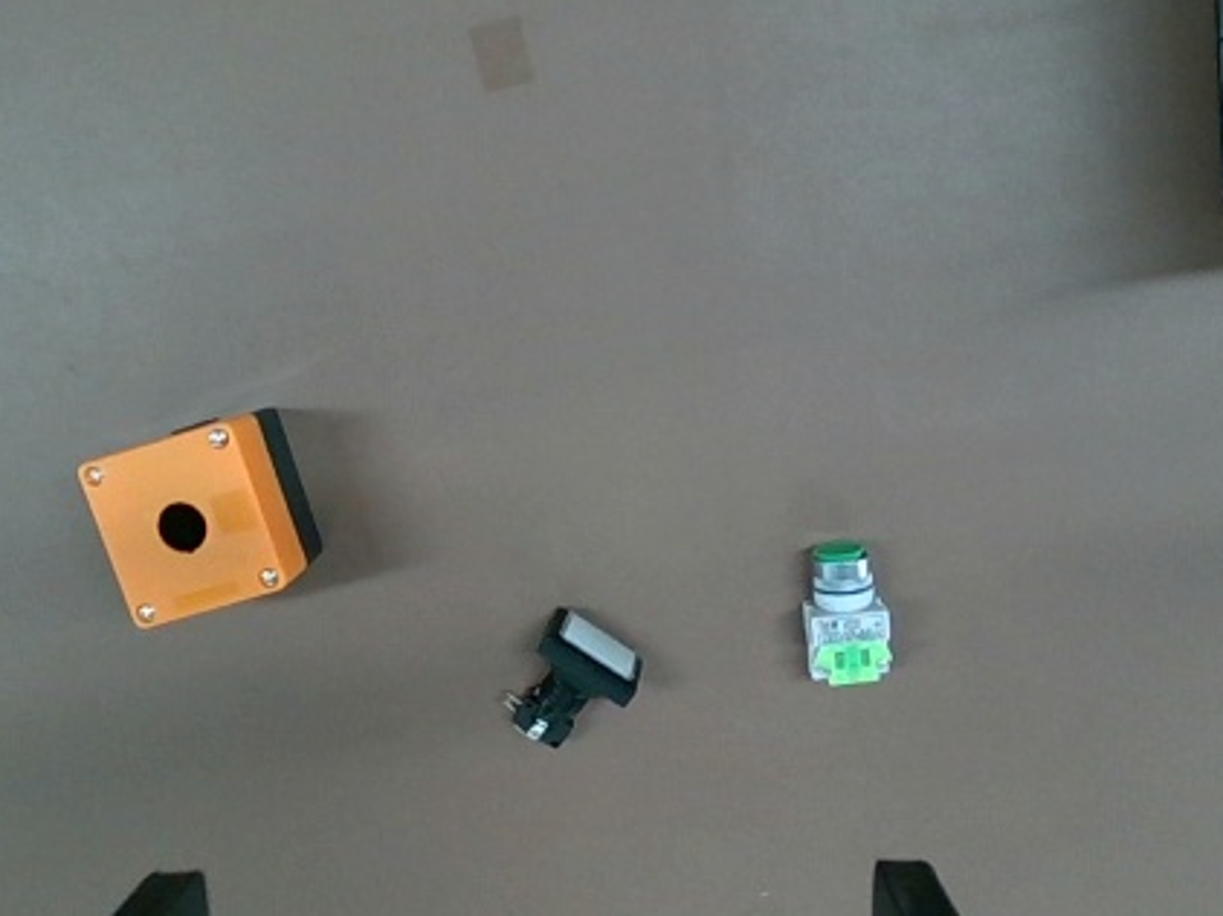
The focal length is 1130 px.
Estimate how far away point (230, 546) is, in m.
0.476
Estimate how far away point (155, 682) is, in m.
0.560
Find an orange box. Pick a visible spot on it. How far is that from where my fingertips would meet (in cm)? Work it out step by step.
Where the fingertips would meet: pixel (549, 892), depth ≈ 16.4 cm
Orange box: pixel (201, 514), depth ≈ 47.6 cm
Ahead = object depth - fingertip depth = 47.6 - 16.4 = 31.2 cm
Right of the fingertips ≈ -16.7 cm
Down from the fingertips ≈ -4.2 cm
Total distance = sqrt(ahead^2 + right^2 + down^2) = sqrt(31.2^2 + (-16.7)^2 + (-4.2)^2) = 35.6 cm
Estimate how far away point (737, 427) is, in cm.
53.7
